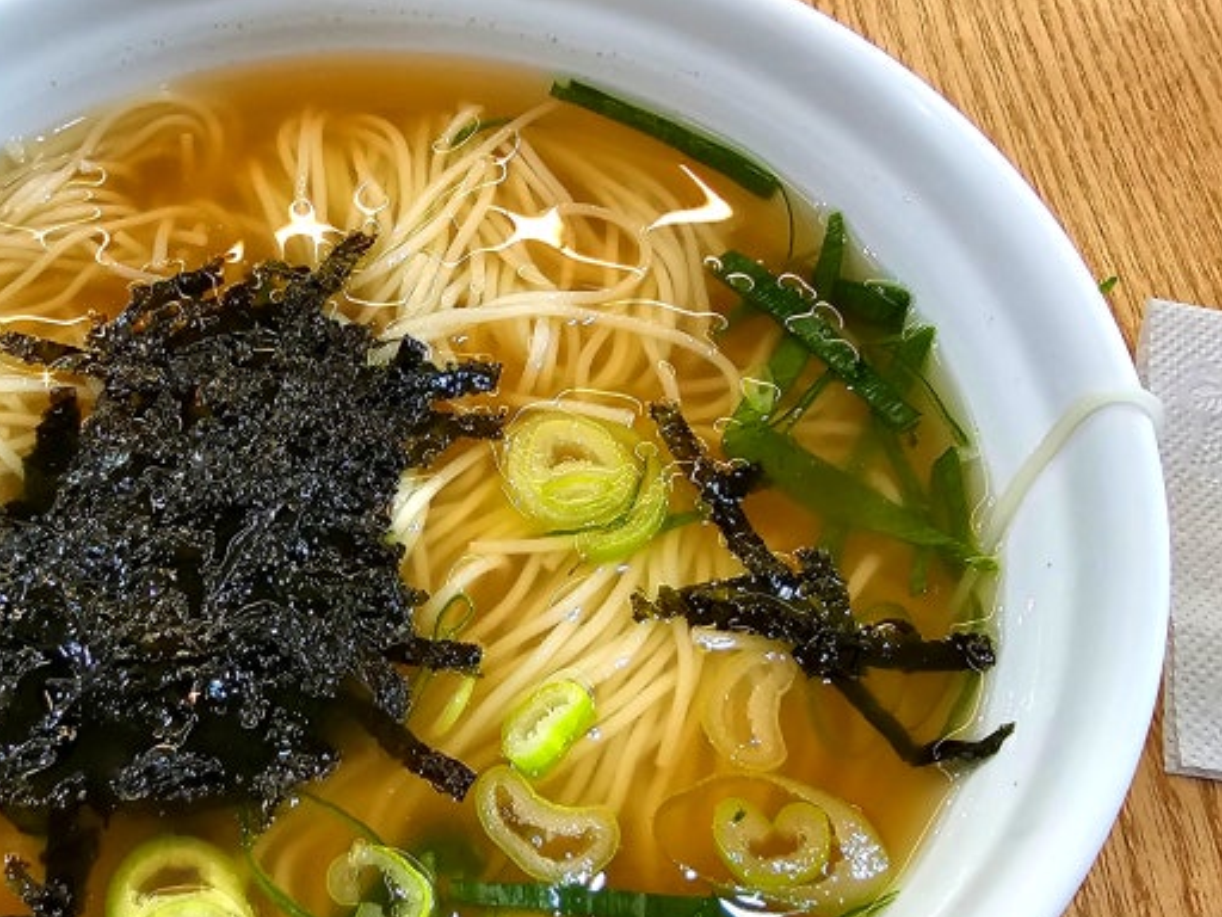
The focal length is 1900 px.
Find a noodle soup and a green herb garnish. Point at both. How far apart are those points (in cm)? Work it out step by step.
Noodle soup: pixel (569, 614), depth ≈ 27.8 cm
Green herb garnish: pixel (674, 134), depth ≈ 29.9 cm
Offset in the image plane ≈ 7.7 cm
Depth offset = 29.9 − 27.8 = 2.1 cm
Straight-line distance = √(offset in the image plane² + depth offset²) = √(7.7² + 2.1²) = 8.0 cm
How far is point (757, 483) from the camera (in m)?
0.28
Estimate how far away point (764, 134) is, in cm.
29.0
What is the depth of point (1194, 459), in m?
0.29
